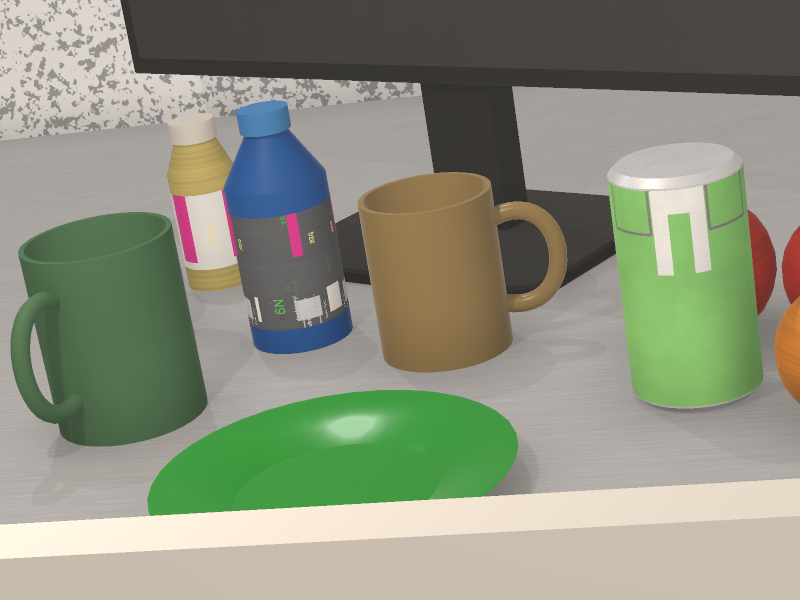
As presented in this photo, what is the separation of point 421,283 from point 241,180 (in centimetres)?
13.0

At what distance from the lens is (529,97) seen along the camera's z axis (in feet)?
5.148

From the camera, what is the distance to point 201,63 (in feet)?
4.326

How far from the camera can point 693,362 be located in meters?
0.906

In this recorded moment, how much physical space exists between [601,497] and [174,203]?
77.5cm

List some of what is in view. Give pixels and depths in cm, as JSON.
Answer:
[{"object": "mug", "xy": [108, 330], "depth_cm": 97.1}, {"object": "can", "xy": [686, 276], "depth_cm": 89.0}]

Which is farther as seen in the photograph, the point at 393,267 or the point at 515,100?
the point at 515,100

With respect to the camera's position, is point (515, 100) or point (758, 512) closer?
point (758, 512)

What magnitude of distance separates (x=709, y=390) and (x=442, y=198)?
0.222 meters

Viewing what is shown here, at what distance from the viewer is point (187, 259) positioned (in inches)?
47.83

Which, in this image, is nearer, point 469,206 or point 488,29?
point 469,206

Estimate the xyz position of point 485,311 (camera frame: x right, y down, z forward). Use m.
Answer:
(0.047, 0.006, 1.018)

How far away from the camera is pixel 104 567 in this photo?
479 mm

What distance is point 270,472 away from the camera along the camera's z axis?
920mm

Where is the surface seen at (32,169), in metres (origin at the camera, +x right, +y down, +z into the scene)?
(-0.317, -0.113, 1.601)

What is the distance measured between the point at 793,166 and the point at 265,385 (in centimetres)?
43.9

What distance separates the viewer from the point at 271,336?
1.083 meters

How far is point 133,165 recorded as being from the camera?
1.559 m
